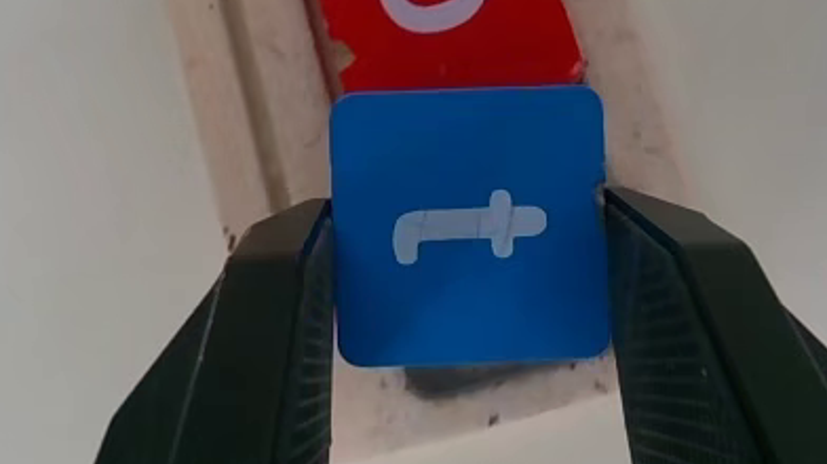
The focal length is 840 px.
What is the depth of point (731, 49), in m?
0.11
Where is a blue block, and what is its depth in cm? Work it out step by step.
Position in the image: (492, 275)
Opposite edges: (464, 91), (475, 361)
Span in the image = √((475 − 464)² + (361 − 91)²) = 270 px
True span ≈ 3.0 cm
Distance = focal length × true span ÷ span in the image = 840 × 3.0 ÷ 270 = 9.3 cm
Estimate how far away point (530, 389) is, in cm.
10.7
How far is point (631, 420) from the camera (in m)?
0.09
